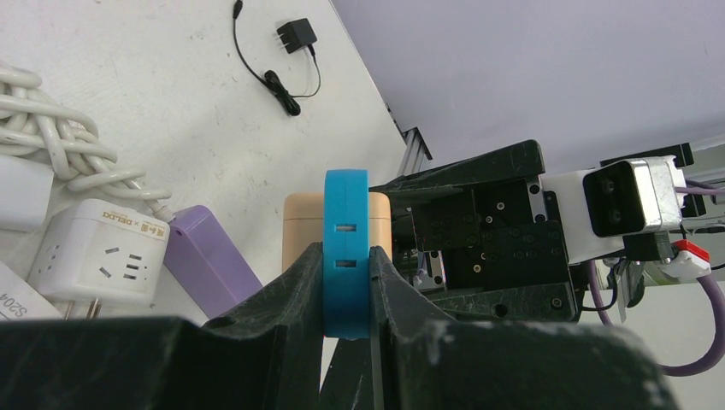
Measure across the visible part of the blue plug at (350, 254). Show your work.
Physical span ≈ 1.6 cm
Edge pixels: (322, 254), (368, 254)
Apparent span = 368 − 322 = 46 px
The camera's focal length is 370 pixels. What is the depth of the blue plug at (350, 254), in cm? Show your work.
Distance = focal length × physical span ÷ apparent span = 370 × 1.6 ÷ 46 = 12.9 cm
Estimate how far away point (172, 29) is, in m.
0.36
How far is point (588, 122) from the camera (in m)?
0.73
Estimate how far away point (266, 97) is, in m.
0.46
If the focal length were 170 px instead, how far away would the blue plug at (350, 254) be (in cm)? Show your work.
Distance = focal length × physical span ÷ apparent span = 170 × 1.6 ÷ 46 = 5.9 cm
